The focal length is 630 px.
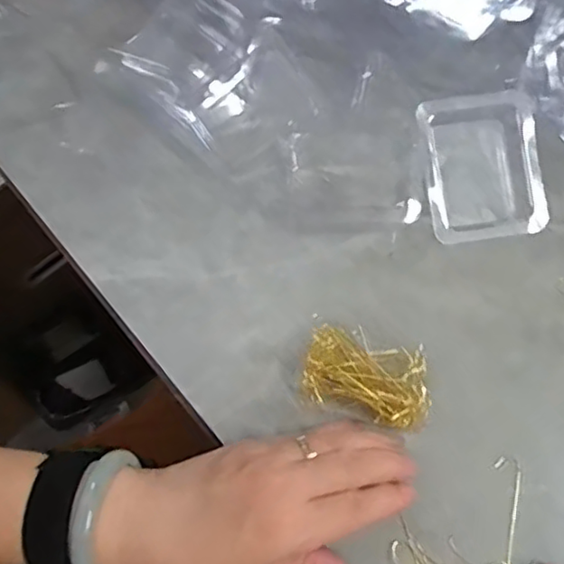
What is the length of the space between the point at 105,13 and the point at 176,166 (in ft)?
0.473

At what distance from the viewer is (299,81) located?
46.4 centimetres

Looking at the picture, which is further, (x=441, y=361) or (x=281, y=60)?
(x=281, y=60)

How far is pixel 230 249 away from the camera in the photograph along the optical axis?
409 millimetres

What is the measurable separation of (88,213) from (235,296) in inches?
4.68

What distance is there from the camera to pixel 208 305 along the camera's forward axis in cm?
39.7

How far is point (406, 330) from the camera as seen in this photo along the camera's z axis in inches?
15.26

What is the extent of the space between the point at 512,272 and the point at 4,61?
15.47 inches

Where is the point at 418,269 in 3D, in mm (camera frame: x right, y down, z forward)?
(88, -8, 407)

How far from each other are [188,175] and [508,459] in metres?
0.271

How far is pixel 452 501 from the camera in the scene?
34.9 centimetres

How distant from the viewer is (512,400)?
373 millimetres

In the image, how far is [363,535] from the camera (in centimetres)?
33.8

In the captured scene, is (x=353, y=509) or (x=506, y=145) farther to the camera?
(x=506, y=145)

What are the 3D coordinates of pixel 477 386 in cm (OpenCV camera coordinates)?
(11.7, 6.2, 37.6)

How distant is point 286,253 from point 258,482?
157mm

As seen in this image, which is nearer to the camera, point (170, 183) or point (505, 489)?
point (505, 489)

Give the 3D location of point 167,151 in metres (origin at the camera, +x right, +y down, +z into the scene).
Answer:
(-0.080, -0.091, 0.438)

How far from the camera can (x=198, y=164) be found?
0.435m

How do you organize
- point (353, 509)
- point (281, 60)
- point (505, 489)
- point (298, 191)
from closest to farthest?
point (353, 509)
point (505, 489)
point (298, 191)
point (281, 60)

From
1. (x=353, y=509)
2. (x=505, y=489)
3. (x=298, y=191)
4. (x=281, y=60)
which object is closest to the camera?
(x=353, y=509)

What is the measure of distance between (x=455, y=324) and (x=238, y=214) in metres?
0.157

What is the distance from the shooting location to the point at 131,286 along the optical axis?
402 millimetres
